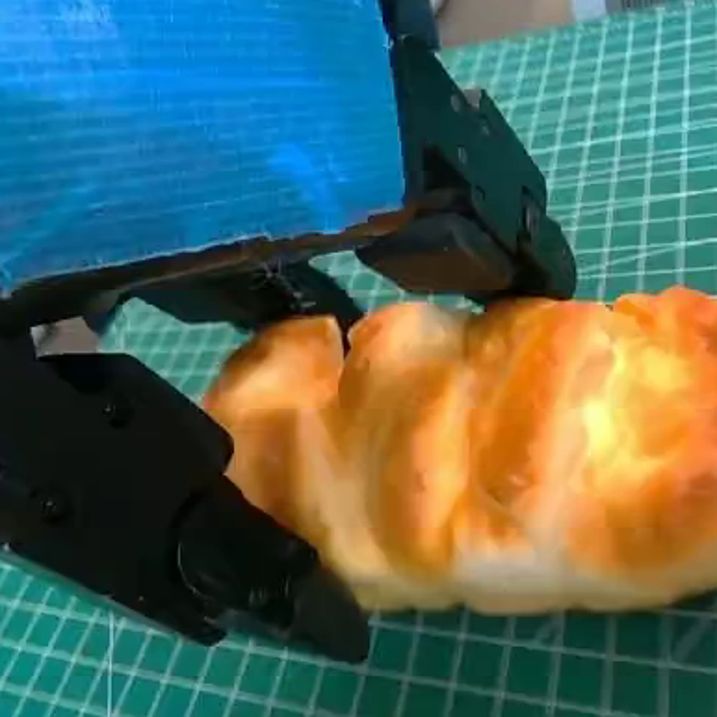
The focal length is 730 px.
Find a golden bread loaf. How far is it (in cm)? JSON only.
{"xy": [532, 456], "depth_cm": 11.6}
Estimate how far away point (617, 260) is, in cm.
19.6
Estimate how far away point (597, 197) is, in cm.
21.4
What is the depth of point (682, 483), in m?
0.109
